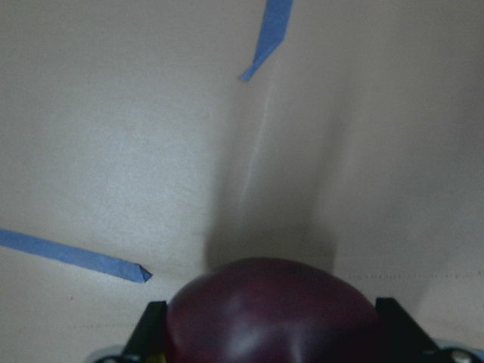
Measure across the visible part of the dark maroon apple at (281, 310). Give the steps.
True size ≈ 8.2 cm
Edges: (168, 310), (374, 310)
Size in pixels = 374 − 168 = 206 px
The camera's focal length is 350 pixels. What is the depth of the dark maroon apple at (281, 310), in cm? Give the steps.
Distance from the camera = focal length × true size ÷ size in pixels = 350 × 8.2 ÷ 206 = 13.9 cm
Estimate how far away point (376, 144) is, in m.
0.145
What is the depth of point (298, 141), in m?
0.148
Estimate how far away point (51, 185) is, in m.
0.165
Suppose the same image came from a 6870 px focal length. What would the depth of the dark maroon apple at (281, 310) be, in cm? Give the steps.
Distance from the camera = focal length × true size ÷ size in pixels = 6870 × 8.2 ÷ 206 = 273.5 cm
